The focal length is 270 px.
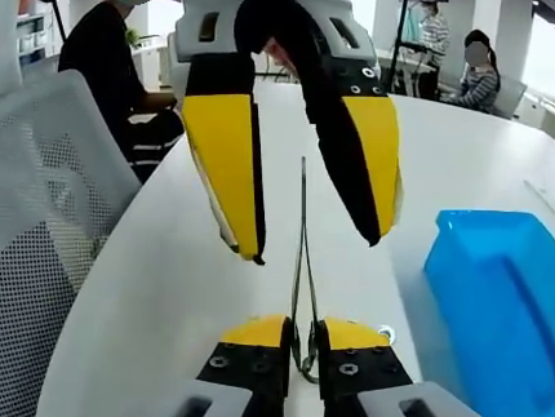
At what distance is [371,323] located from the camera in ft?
0.530

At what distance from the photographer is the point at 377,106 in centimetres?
8.6

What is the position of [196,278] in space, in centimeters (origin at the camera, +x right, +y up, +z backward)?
(-6.0, -5.1, -19.0)

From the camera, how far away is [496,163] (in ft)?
1.198

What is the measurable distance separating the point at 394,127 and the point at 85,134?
28.0 cm

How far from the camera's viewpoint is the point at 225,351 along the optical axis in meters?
0.081

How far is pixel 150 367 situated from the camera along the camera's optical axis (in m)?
0.132

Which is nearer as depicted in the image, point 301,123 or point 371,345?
point 371,345

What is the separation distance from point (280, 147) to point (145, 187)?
0.601ft

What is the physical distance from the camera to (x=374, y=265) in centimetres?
20.2

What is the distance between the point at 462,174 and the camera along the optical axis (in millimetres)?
322

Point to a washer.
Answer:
(389, 332)

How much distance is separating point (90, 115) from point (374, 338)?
30.4 centimetres

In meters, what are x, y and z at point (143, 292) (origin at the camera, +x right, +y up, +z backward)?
(-0.098, -0.061, -0.176)

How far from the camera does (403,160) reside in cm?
34.7

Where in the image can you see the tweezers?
[302,256]

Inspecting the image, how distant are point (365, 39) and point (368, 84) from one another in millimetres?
30

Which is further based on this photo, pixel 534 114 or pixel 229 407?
pixel 534 114

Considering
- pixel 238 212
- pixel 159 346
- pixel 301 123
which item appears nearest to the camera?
pixel 238 212
